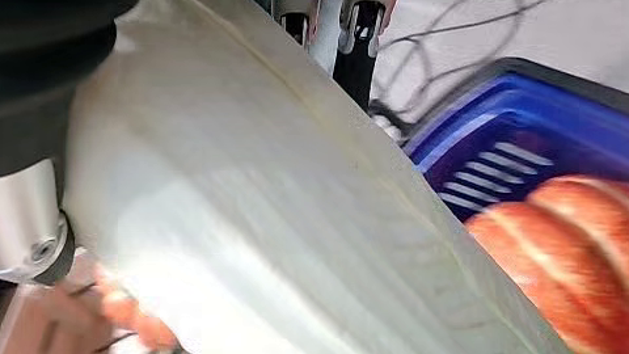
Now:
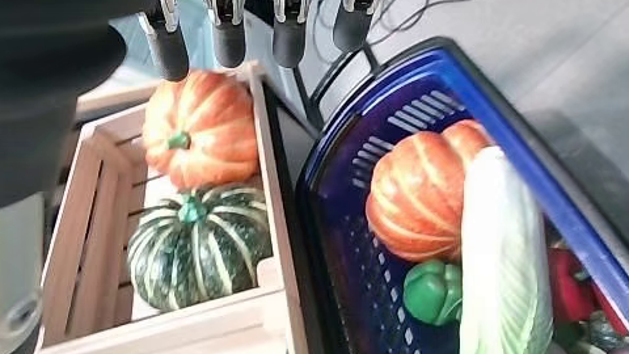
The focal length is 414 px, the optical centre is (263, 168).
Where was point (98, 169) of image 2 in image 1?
[44, 336]
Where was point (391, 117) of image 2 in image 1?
[443, 189]
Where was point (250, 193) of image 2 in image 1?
hidden
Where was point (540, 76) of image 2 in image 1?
hidden
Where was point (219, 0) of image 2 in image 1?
moved
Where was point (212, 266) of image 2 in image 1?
out of view
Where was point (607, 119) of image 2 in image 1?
out of view
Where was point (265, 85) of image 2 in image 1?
hidden
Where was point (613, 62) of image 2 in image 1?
out of view
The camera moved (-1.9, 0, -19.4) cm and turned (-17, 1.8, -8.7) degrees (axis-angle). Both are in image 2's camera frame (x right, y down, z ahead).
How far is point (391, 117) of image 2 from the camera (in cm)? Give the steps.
Same point in image 1: (443, 189)
Lens distortion: small
Without the rotation = (443, 189) rotated by (17, -1.8, 8.7) degrees = (435, 92)
Parallax in x = 435 - 391 = 44 px
Pixels from centre = 435 - 263 = 172 px
Depth = (focal length * move right - pixels from centre * move ahead) / parallax = (414 * (-1.9) - 172 * (-19.4)) / 44 = (-786.6 - (-3336.8)) / 44 = 2550.2 / 44 = 58.0 cm
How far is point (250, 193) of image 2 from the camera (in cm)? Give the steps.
Same point in image 1: hidden, so can't triangulate
Depth by eye ~ 61.6 cm
